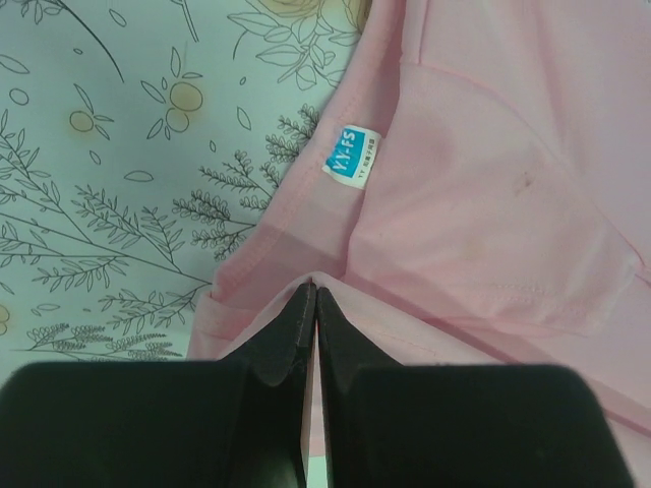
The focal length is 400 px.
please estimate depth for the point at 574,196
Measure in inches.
8.1
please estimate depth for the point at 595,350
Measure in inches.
9.8
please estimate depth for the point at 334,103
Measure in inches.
6.7
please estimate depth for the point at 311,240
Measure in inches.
7.4
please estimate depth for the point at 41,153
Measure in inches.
6.2
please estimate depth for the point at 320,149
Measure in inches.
6.9
